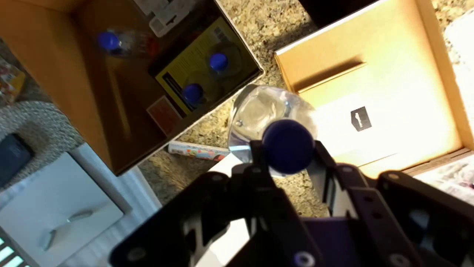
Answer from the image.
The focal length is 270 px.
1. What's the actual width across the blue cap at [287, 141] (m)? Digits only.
0.029
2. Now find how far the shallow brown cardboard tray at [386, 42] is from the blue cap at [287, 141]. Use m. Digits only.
0.581
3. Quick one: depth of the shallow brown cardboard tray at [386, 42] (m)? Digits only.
0.605
